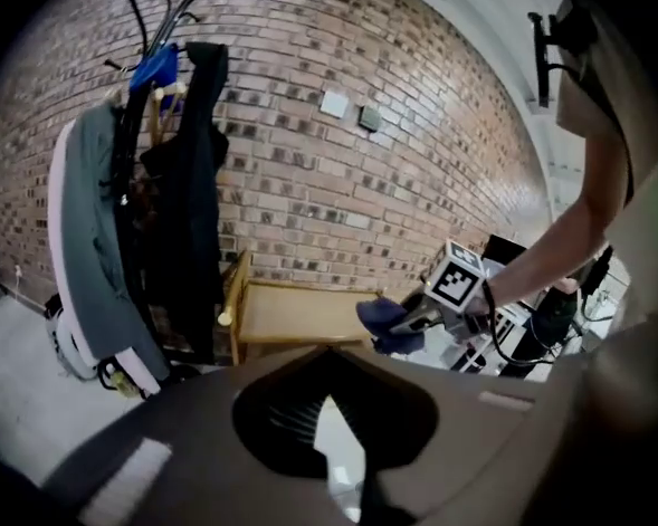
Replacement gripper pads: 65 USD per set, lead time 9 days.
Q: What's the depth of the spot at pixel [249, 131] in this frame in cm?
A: 47
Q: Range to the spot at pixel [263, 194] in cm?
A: 58
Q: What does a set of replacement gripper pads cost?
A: A set costs 65 USD.
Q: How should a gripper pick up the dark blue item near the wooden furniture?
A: It looks soft, so pinch a fold of it gently and lift slowly.
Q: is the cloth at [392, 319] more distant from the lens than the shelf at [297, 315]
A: No
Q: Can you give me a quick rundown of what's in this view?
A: It's a wide-angle view of a room with a brick wall, with clothes hanging on the left and a low wooden piece of furniture against the wall. On the right, a person's arm reaches in next to a device carrying a black-and-white square marker, with a dark blue item by its tip. A dark gripper-like part fills the bottom of the frame.
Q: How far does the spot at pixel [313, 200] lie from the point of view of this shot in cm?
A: 64
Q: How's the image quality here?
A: It's a bit soft, with strong fisheye distortion and dark corners.
